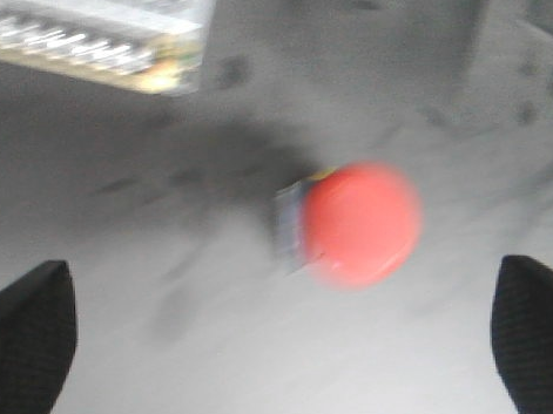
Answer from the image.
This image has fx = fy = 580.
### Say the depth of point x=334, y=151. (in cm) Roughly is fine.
27 centimeters

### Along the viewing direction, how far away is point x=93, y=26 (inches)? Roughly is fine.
9 inches

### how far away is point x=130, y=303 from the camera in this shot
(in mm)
254 millimeters

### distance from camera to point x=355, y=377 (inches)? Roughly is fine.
11 inches

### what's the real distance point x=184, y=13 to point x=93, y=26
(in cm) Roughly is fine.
5 centimeters

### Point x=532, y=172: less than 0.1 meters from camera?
no

